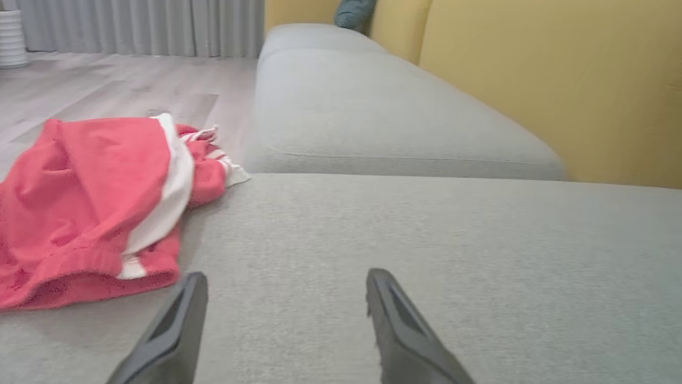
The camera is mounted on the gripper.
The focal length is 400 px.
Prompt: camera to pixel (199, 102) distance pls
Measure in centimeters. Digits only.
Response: 220.1

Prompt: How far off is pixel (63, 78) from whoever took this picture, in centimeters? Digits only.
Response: 251.9

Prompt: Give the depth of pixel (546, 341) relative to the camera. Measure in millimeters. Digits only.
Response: 259

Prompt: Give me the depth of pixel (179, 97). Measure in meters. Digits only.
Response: 2.265

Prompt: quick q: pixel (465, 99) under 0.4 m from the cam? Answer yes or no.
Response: no

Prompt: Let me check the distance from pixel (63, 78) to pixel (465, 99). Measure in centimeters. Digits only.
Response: 265.8

